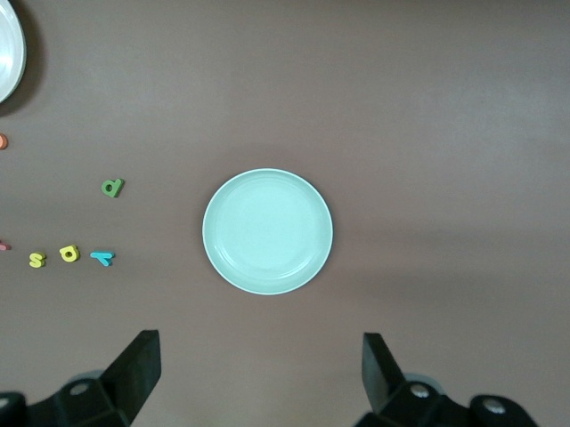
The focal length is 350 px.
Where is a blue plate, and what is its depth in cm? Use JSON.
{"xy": [268, 222], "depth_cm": 54.3}
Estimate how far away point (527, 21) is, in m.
0.49
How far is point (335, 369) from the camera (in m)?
0.60
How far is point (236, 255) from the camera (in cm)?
55.2
